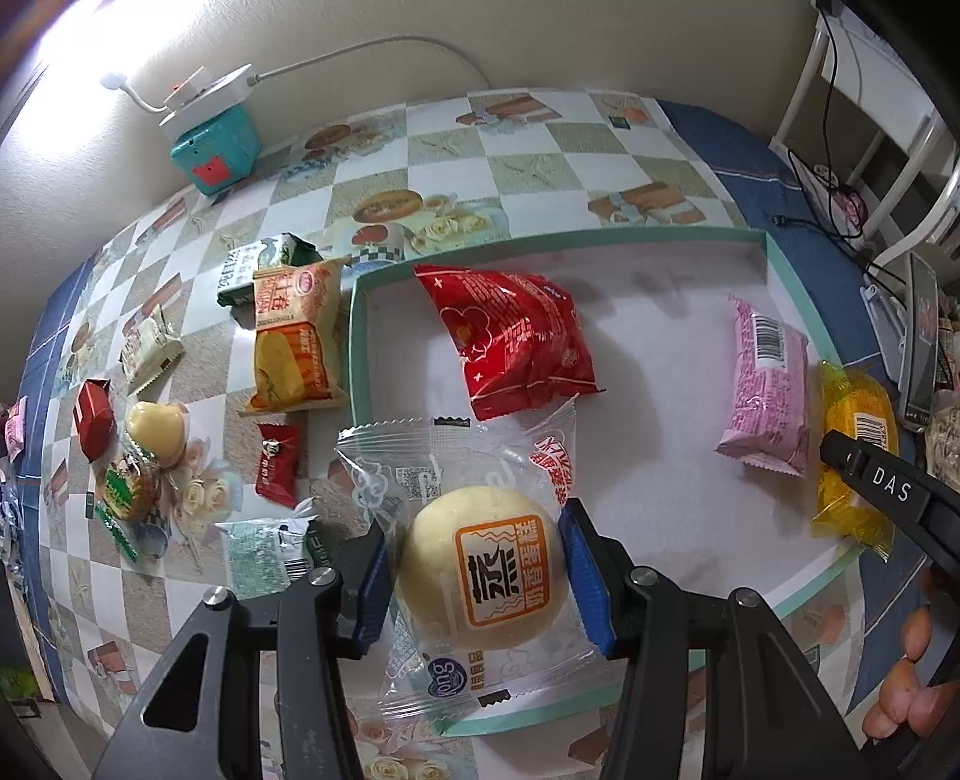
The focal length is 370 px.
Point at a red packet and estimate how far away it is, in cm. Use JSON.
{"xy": [516, 339], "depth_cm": 15.7}
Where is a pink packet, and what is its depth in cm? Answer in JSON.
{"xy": [765, 384], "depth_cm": 14.6}
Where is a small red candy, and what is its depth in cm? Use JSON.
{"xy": [278, 462], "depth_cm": 17.1}
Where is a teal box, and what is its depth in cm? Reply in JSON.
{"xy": [216, 150], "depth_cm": 23.1}
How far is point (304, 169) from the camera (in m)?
0.272
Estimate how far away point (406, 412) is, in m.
0.186
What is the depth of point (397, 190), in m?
0.246
